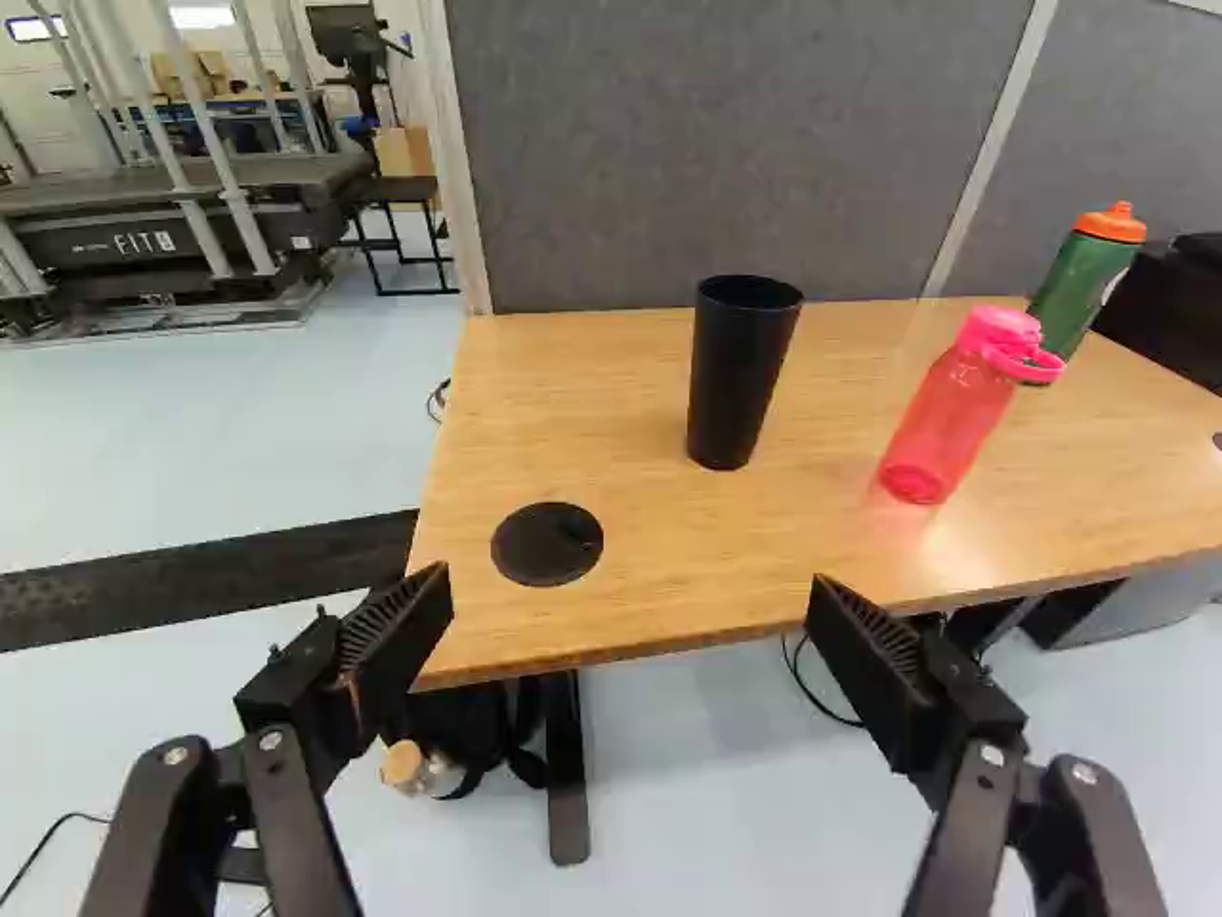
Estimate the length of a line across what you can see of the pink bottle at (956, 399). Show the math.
True span ≈ 6.7 cm
Endpoints: (927, 372), (989, 429)
Apparent span = √((989 − 927)² + (429 − 372)²) = 84 px
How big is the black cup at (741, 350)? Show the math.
True span ≈ 17.8 cm
Endpoints: (723, 469), (753, 276)
Apparent span = √((753 − 723)² + (469 − 276)²) = 195 px
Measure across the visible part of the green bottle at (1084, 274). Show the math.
True span ≈ 7.6 cm
Endpoints: (1056, 258), (1112, 291)
Apparent span = √((1112 − 1056)² + (291 − 258)²) = 65 px
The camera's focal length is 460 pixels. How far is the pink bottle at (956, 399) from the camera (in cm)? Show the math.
Distance from the camera = focal length × true span ÷ apparent span = 460 × 6.7 ÷ 84 = 36.7 cm
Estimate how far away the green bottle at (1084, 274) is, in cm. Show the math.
Distance from the camera = focal length × true span ÷ apparent span = 460 × 7.6 ÷ 65 = 53.8 cm
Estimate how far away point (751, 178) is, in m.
0.715
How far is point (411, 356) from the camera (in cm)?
205.4
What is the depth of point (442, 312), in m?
2.435
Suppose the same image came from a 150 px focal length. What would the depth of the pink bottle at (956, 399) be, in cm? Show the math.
Distance from the camera = focal length × true span ÷ apparent span = 150 × 6.7 ÷ 84 = 12.0 cm
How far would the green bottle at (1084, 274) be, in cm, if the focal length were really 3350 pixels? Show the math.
Distance from the camera = focal length × true span ÷ apparent span = 3350 × 7.6 ÷ 65 = 391.7 cm
